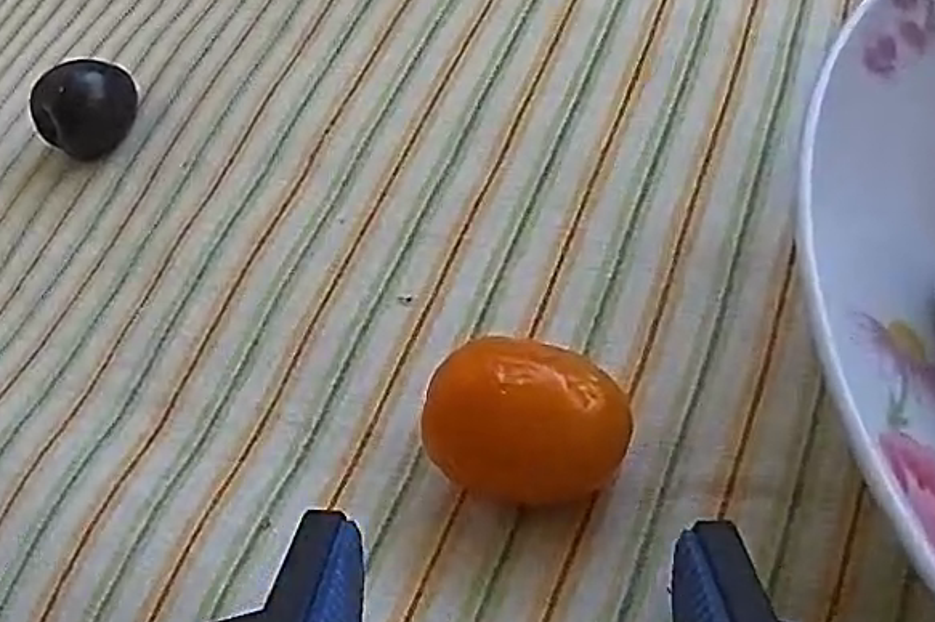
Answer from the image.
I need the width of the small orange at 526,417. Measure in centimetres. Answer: 2.9 cm
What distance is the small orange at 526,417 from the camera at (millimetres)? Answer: 130 mm
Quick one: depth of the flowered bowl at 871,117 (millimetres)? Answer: 138 mm
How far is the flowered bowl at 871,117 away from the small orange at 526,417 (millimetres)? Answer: 67 mm
